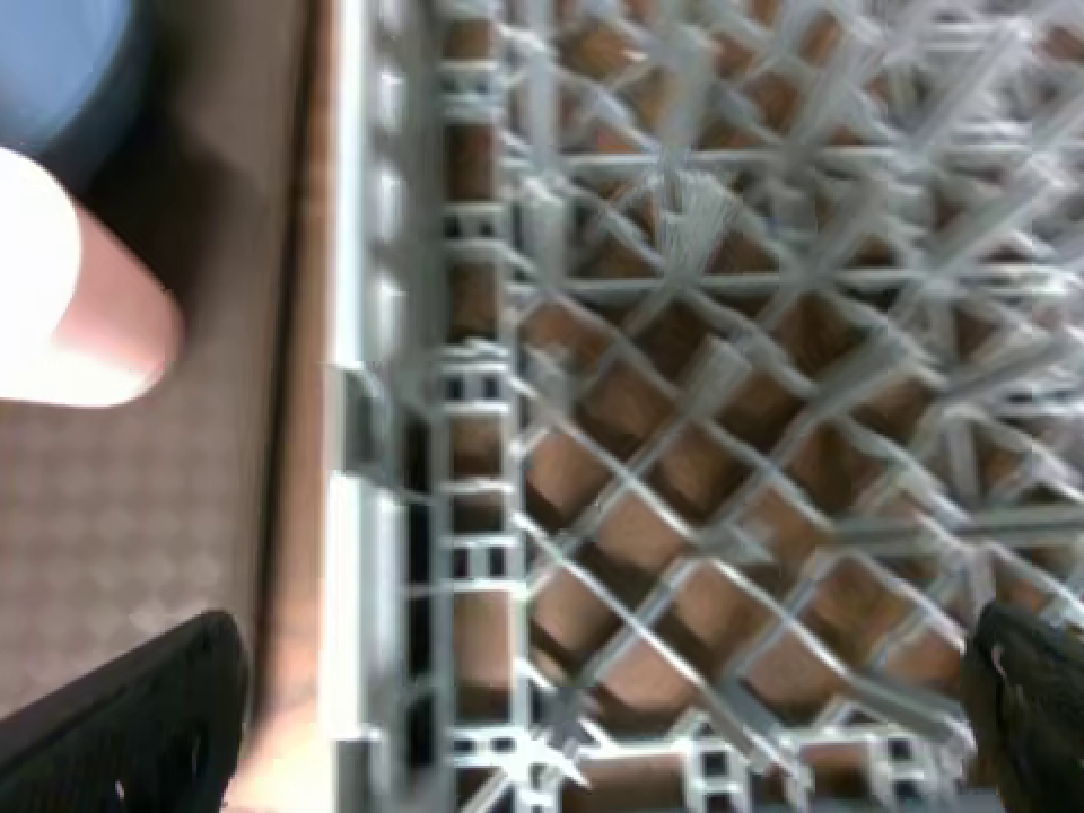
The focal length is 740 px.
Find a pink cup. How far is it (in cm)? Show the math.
Position in the image: (23, 308)
Edges: (28, 159), (28, 398)
Size in pixels = 398 − 159 = 239 px
Physical size ≈ 7.6 cm
Distance = focal length × physical size ÷ size in pixels = 740 × 7.6 ÷ 239 = 23.5 cm
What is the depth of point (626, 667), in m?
0.280
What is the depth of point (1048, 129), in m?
0.312
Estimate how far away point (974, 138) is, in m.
0.316
